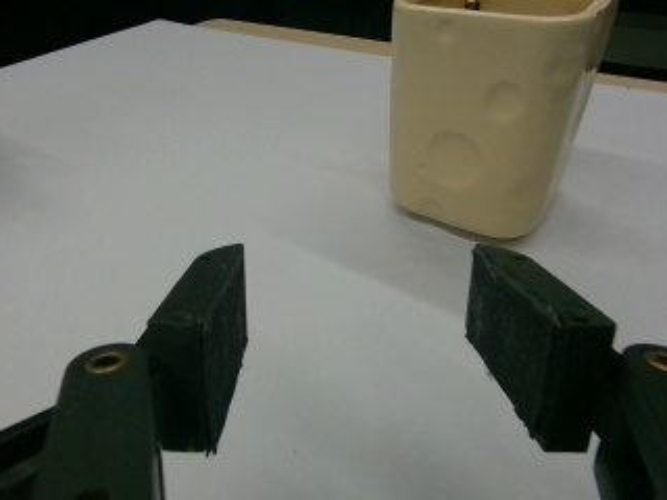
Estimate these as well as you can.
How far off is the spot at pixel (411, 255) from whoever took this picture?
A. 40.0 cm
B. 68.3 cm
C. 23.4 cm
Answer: C.
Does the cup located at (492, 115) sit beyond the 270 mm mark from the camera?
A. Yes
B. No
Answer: B.
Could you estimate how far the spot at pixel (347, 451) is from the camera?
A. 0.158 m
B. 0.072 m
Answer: A.
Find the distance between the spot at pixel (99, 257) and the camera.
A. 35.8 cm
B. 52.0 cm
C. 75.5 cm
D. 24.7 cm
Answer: D.
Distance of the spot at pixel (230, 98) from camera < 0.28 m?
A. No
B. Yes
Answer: A.
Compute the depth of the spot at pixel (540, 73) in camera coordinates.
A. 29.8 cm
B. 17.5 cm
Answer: B.
